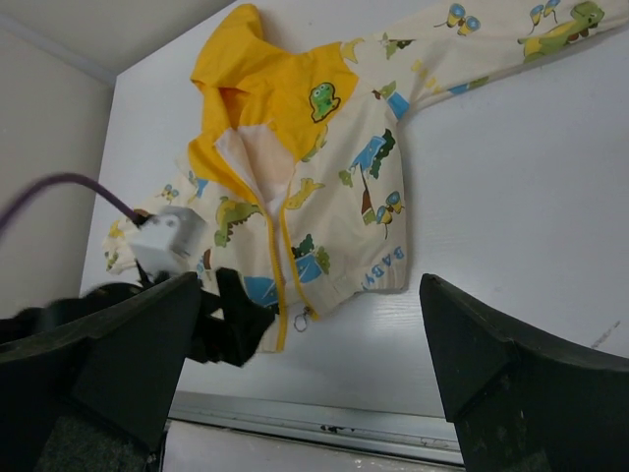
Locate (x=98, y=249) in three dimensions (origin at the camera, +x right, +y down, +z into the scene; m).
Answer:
(-0.459, 0.033, 0.782)

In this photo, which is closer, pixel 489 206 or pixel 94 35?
pixel 489 206

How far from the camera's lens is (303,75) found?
551 millimetres

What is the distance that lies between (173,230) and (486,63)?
36.3cm

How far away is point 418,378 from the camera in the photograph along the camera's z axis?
0.387 metres

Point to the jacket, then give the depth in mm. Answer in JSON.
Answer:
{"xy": [334, 197], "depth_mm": 472}

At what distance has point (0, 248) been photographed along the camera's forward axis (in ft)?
2.411

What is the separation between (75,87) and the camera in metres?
0.897

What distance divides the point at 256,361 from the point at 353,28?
478mm

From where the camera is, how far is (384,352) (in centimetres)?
41.2

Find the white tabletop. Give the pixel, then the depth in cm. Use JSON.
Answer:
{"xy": [511, 216], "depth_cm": 37.4}

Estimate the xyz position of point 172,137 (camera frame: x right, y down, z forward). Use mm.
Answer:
(-286, -182, 727)

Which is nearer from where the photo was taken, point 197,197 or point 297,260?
point 297,260

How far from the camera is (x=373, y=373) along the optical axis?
413 millimetres

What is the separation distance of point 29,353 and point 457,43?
1.580ft

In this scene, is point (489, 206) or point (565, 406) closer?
point (565, 406)

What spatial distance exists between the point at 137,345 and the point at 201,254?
1.554ft

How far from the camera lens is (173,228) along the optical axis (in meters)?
0.321

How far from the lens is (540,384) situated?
6.7 centimetres
